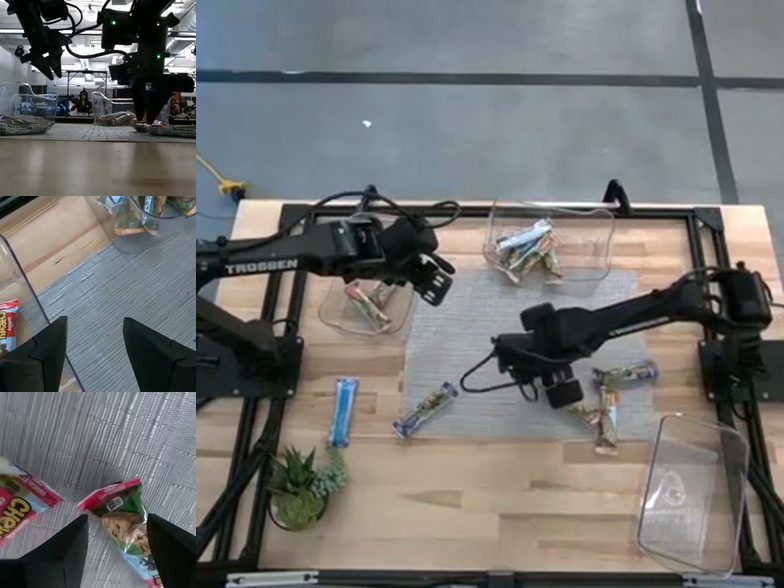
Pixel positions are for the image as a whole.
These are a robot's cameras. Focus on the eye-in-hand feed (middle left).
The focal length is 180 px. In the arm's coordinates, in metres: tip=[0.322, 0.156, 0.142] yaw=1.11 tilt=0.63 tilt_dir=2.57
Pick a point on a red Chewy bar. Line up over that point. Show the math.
Red Chewy bar: at (2, 329)
Going straight down, the gripper lands at: (82, 337)
Offset right in the image ≈ -0.100 m
Offset up in the image ≈ 0.007 m
Image right, in the arm's axes = (cos(yaw), sin(yaw)) = (cos(1.11), sin(1.11)) = (0.445, 0.896)
Image up, in the arm's axes = (-sin(yaw), cos(yaw)) = (-0.896, 0.445)
Move = offset right * image right + offset up * image up = -0.100 * (0.445, 0.896) + 0.007 * (-0.896, 0.445) = (-0.051, -0.086) m
New position = tip + move = (0.322, 0.156) + (-0.051, -0.086) = (0.271, 0.070) m
Length of the move = sqrt((-0.051)^2 + (-0.086)^2) = 0.100 m
Lined up to begin with (within 0.02 m)? 0.100 >= 0.02, so no
